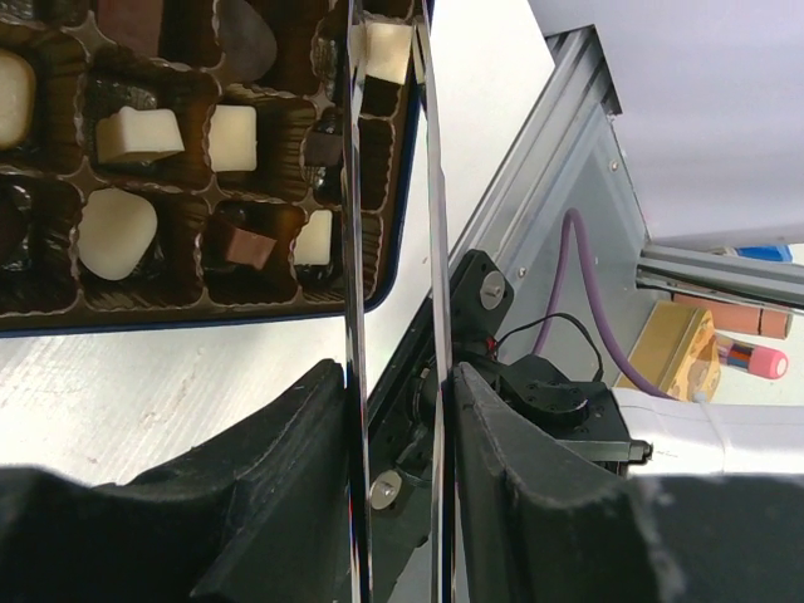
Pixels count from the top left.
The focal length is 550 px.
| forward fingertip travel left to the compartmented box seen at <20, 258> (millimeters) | 54 |
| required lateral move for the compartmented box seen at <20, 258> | left |
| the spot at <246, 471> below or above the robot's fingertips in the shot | below |
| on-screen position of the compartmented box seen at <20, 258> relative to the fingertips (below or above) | above |
